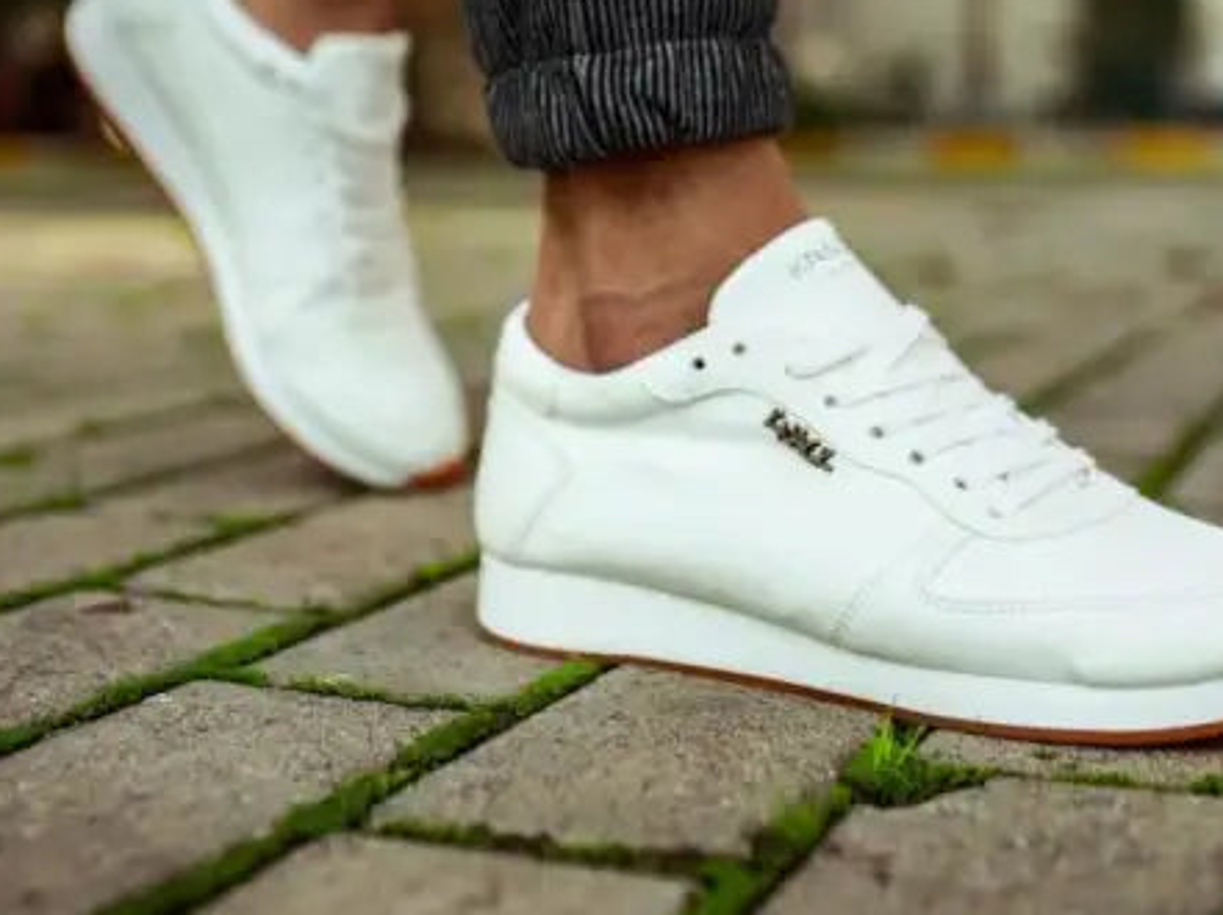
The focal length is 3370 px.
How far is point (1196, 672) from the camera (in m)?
1.02
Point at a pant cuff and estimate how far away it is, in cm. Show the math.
Position in the image: (639, 101)
Edge pixels: (492, 120), (788, 81)
Size in the image = sqrt((788 - 492)^2 + (120 - 81)^2) = 299 px
Physical size ≈ 9.7 cm
Distance from the camera = focal length * physical size / size in the image = 3370 * 9.7 / 299 = 109.3 cm
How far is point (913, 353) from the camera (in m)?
1.10
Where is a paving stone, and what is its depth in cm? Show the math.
Position in the image: (647, 763)
Edge pixels: (381, 813), (863, 736)
Size in the image = sqrt((863 - 381)^2 + (813 - 736)^2) = 488 px
Physical size ≈ 14.5 cm
Distance from the camera = focal length * physical size / size in the image = 3370 * 14.5 / 488 = 100.1 cm
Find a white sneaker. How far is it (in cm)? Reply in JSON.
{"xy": [886, 530], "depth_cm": 106.9}
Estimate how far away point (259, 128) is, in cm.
147.9
